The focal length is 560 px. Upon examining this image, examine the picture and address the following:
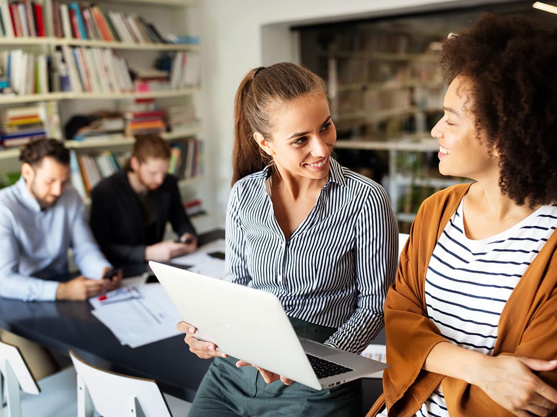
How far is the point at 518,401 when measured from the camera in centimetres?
100

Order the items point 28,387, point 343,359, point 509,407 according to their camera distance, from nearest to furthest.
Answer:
point 509,407
point 343,359
point 28,387

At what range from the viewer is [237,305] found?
1.07 meters

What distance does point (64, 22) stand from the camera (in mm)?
3778

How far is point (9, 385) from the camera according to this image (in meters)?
1.96

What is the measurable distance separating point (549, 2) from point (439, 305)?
116 inches

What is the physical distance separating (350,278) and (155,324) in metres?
0.82

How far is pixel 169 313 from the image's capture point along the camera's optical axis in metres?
2.07

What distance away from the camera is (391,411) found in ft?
4.09

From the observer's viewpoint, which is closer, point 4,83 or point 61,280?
point 61,280

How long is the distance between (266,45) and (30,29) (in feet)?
5.55

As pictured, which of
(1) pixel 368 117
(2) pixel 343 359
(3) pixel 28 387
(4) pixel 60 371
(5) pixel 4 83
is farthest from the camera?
(1) pixel 368 117

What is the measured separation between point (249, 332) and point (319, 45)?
3828 mm

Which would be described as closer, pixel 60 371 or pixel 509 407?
pixel 509 407

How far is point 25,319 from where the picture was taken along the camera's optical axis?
2.06m

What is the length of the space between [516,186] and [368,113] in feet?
12.3

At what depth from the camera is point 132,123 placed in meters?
4.22

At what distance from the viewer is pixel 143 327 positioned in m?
1.95

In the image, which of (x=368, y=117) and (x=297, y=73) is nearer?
(x=297, y=73)

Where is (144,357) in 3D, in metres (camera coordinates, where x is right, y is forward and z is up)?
(-0.41, 1.73, -0.45)

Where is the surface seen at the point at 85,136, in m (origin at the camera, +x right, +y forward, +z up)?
(-1.34, 3.95, 0.50)

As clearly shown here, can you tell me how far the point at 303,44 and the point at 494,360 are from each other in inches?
155

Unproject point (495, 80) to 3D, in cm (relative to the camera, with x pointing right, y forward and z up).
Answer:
(40, 102, 23)
